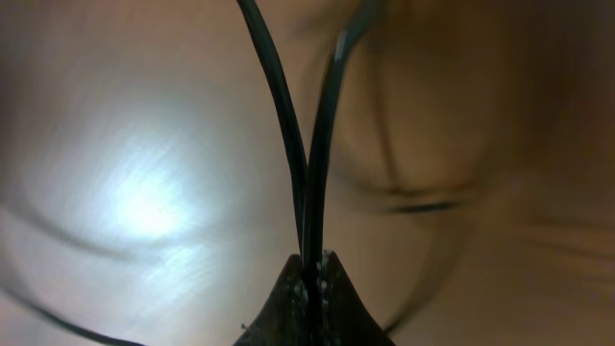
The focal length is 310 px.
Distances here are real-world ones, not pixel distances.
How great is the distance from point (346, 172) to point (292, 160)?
0.035m

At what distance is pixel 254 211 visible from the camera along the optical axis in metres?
0.203

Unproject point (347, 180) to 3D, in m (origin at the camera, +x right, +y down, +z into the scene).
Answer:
(0.028, 0.005, 0.202)

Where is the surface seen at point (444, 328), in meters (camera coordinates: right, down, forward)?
(0.112, 0.126, 0.249)

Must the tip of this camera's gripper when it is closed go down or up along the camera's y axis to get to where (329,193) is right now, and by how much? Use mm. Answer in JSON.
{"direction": "up", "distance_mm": 21}

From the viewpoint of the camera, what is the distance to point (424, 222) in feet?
0.711

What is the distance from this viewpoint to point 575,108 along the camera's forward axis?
7.85 inches

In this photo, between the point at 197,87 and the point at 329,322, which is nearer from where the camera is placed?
the point at 329,322

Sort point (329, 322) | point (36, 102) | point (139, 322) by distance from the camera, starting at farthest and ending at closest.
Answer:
point (139, 322) > point (36, 102) > point (329, 322)

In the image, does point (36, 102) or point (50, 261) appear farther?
point (50, 261)

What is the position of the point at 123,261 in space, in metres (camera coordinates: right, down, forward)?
(-0.121, 0.060, 0.207)

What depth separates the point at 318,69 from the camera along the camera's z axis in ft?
0.588

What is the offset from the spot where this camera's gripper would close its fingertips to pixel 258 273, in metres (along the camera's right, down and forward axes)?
(-0.033, 0.036, 0.124)

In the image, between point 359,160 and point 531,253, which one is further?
point 531,253

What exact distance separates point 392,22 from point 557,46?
10.4 cm

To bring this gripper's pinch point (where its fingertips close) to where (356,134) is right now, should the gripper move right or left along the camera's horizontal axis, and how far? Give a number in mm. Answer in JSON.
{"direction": "right", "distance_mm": 32}

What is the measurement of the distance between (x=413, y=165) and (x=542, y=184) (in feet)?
0.316

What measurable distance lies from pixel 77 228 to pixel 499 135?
0.912 feet

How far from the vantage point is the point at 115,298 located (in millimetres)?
215

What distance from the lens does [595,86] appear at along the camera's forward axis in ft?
0.642

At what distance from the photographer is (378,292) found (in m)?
0.232

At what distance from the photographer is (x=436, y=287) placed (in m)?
0.236

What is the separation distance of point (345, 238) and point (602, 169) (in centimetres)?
18.5

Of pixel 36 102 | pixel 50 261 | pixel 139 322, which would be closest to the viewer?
pixel 36 102

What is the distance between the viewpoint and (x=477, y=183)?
211 millimetres

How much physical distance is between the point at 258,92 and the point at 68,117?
10.9 cm

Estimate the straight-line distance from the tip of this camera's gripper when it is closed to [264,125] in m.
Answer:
0.114
